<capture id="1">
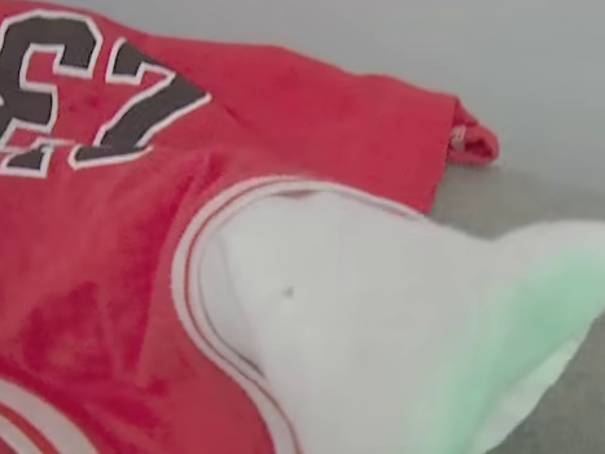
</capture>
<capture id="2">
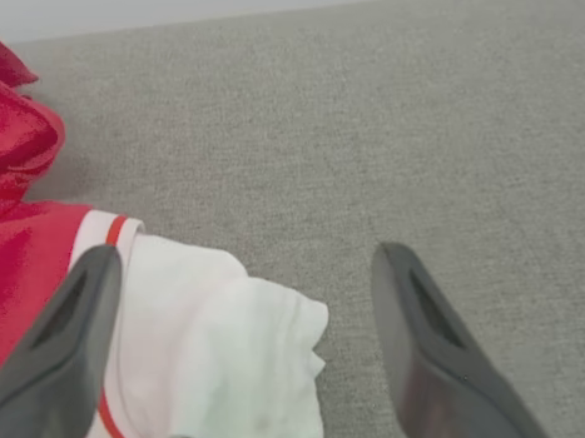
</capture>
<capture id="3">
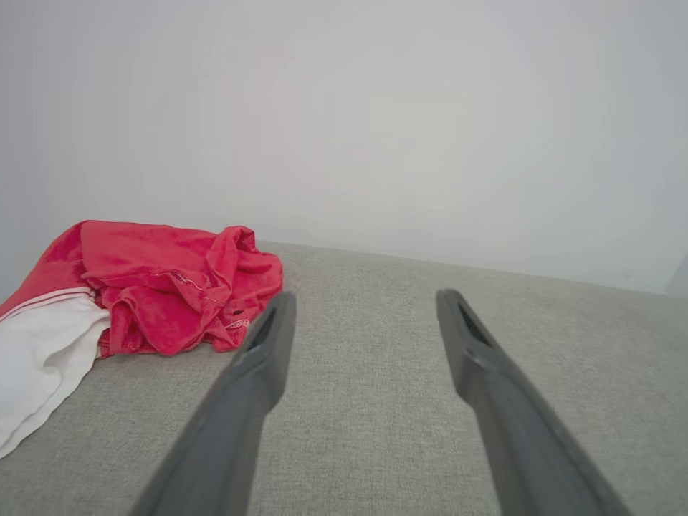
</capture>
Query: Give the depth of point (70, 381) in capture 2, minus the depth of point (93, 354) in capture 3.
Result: -19.6 cm
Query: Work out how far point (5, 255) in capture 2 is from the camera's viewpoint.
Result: 19.3 cm
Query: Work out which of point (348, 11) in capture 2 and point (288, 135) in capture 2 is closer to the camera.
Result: point (288, 135) in capture 2
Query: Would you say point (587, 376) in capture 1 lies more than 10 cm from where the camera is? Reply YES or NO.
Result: YES
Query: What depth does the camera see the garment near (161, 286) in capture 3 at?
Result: 31.5 cm
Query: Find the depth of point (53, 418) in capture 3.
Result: 24.2 cm
